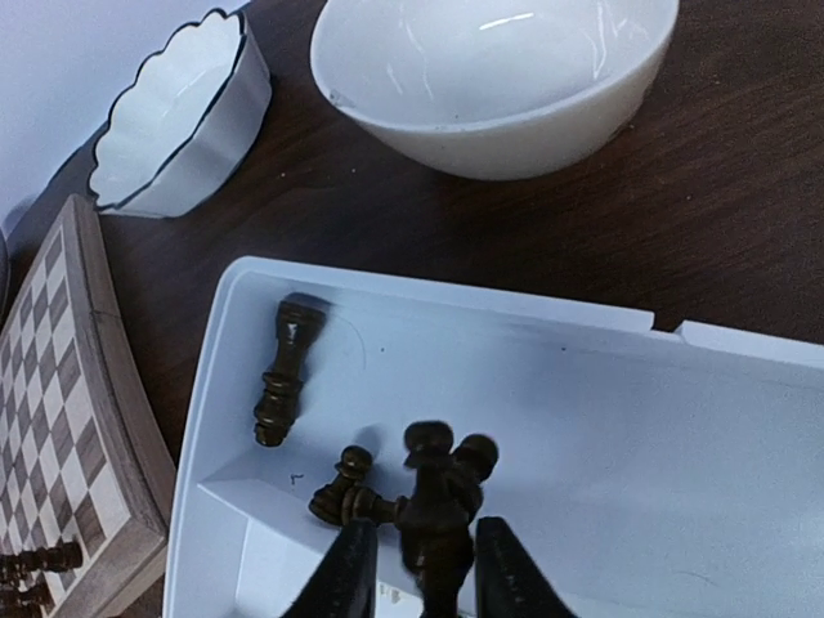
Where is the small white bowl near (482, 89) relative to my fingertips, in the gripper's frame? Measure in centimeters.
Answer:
Shift 2.3 cm to the right, 10.2 cm up and 11.6 cm forward.
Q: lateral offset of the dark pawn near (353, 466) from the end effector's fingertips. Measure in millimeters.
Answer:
Something like 24 mm to the left.
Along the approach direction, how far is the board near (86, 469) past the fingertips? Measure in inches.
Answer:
It's 2.6 in.
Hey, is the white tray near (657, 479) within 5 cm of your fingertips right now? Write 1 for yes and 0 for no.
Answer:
0
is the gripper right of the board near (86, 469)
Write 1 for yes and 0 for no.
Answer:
1
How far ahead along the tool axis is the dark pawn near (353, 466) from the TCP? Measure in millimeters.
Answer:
The dark pawn near (353, 466): 43 mm.
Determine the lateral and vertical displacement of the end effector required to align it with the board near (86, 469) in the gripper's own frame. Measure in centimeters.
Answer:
Aligning the claw with the board near (86, 469) in gripper coordinates takes 18.3 cm to the left and 6.7 cm down.
